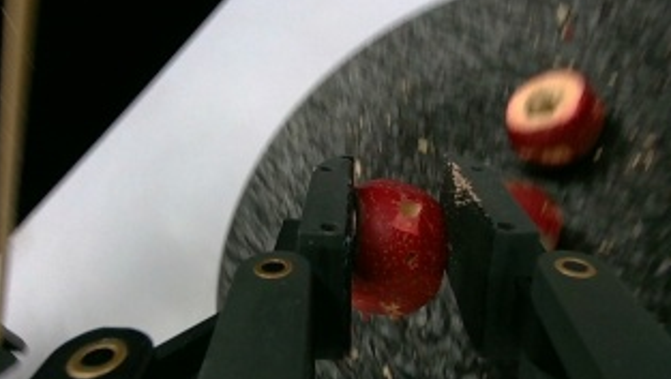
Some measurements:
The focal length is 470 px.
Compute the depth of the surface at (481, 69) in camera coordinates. That's 19.4 cm.
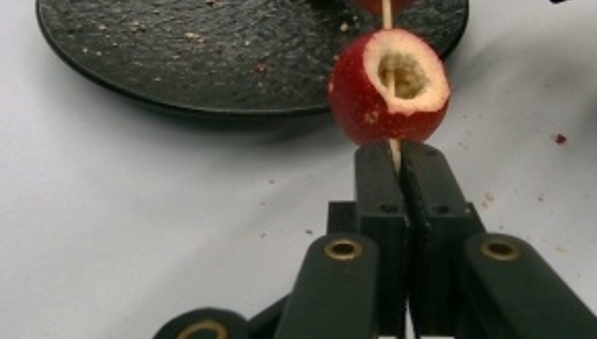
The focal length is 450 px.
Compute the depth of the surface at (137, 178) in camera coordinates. That's 17.6 cm.
